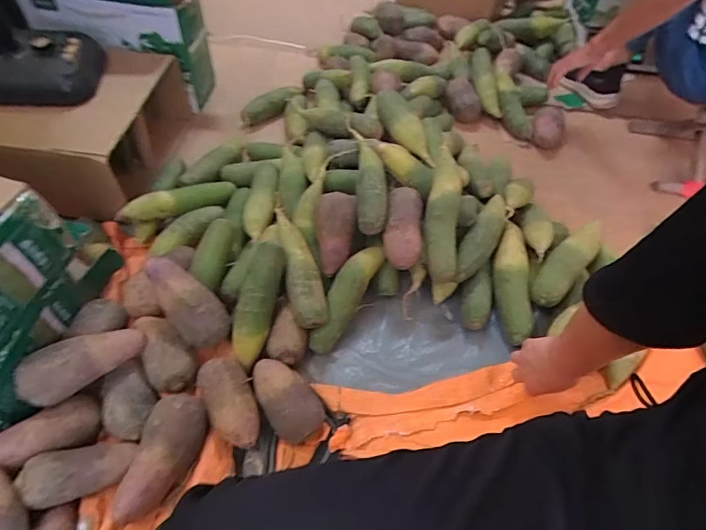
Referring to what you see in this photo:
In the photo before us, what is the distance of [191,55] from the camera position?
107.2 centimetres

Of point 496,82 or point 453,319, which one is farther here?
point 496,82

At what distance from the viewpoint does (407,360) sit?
772 mm

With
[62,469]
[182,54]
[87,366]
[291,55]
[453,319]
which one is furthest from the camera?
[291,55]

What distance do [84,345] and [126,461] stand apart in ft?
0.560

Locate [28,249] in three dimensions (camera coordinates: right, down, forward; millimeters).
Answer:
(-426, -20, 592)

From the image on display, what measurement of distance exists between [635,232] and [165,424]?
2.994 feet

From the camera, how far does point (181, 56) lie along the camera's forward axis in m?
1.049

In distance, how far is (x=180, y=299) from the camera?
26.61 inches

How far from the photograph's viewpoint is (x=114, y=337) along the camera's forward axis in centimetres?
66.6

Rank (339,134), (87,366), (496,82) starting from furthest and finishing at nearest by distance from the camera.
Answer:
(496,82), (339,134), (87,366)

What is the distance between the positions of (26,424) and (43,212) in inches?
11.21

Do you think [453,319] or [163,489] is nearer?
[163,489]

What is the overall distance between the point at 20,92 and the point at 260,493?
0.945 m

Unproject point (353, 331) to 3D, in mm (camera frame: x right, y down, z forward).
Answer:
(1, 117, 797)

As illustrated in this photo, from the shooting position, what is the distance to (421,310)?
82.7cm

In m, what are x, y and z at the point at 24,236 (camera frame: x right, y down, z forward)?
(-0.423, -0.036, 0.581)

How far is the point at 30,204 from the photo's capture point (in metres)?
0.580

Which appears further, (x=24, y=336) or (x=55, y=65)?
(x=55, y=65)

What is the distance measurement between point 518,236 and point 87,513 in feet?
2.637

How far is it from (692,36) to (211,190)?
39.43 inches

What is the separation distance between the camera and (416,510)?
0.284 metres

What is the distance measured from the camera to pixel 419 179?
0.815 metres
